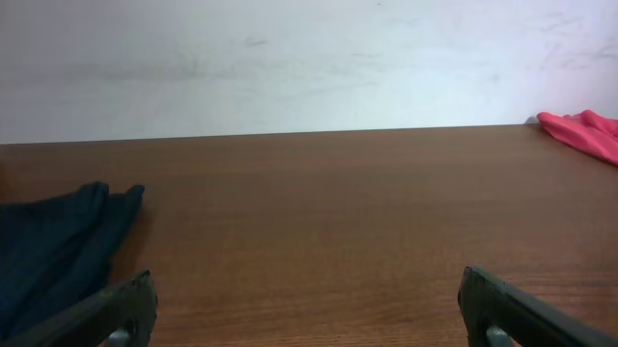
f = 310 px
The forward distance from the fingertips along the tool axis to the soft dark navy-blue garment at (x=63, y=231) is 18.8 cm.
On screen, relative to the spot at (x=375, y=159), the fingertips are lower.
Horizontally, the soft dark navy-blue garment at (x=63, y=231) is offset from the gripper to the left.
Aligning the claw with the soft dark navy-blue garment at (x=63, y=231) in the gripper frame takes 25.3 cm left and 12.1 cm down.
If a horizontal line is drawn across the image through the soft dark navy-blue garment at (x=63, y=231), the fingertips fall below it.
